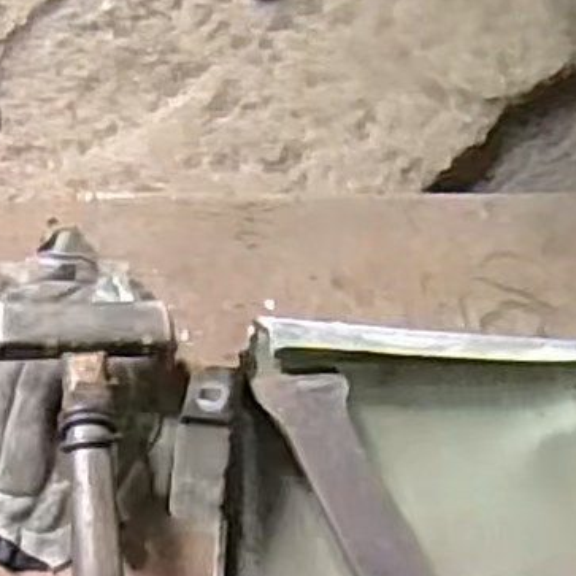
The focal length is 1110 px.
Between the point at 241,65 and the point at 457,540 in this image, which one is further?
the point at 241,65

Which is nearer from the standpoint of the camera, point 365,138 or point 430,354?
point 430,354

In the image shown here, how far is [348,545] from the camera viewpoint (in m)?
0.45

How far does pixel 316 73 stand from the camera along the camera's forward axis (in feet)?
2.09

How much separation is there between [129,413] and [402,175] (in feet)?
0.69

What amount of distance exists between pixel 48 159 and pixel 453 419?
26.3 cm

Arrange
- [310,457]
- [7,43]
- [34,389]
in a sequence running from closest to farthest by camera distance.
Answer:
1. [310,457]
2. [34,389]
3. [7,43]

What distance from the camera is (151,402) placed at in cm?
55.2

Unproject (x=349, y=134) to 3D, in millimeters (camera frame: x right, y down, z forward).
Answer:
(35, -88, 634)

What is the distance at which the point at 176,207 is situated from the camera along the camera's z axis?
581 mm

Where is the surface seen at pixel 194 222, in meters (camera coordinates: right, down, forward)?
(-0.049, -0.034, 0.581)

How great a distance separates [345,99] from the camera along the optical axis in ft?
2.09

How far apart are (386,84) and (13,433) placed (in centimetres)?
28.8

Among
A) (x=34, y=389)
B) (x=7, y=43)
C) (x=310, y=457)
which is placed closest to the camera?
(x=310, y=457)

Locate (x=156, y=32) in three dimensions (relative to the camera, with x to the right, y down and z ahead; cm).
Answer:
(-7.7, -15.0, 63.8)

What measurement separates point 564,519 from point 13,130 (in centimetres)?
35.9

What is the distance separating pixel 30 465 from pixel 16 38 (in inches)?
9.89

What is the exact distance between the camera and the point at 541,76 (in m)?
0.65

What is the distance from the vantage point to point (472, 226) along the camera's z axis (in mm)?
591

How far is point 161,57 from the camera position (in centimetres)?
63.6

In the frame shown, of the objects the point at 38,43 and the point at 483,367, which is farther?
the point at 38,43

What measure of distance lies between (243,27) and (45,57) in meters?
0.12

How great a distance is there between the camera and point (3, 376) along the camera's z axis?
21.45 inches
